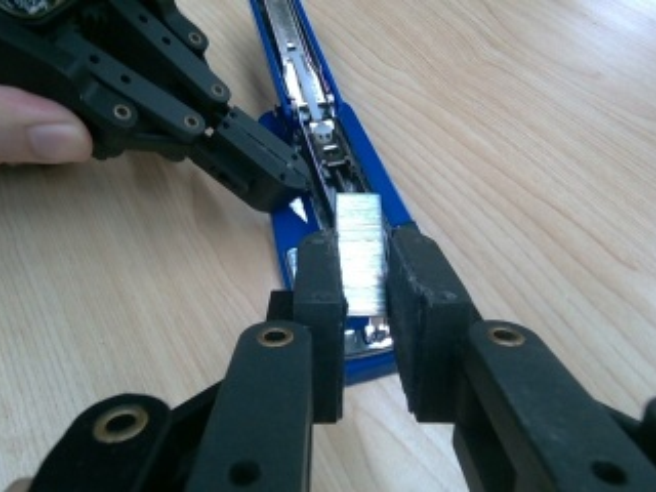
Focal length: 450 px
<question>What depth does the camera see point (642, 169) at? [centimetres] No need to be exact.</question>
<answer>21 centimetres</answer>
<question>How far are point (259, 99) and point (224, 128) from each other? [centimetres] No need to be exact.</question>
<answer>9 centimetres</answer>
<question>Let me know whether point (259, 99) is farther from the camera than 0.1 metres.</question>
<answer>Yes</answer>
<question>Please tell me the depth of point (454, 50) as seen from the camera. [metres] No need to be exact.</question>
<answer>0.26 metres</answer>
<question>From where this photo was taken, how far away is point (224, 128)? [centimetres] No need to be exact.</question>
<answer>16 centimetres</answer>
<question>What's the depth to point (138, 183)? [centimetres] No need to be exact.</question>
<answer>21 centimetres</answer>
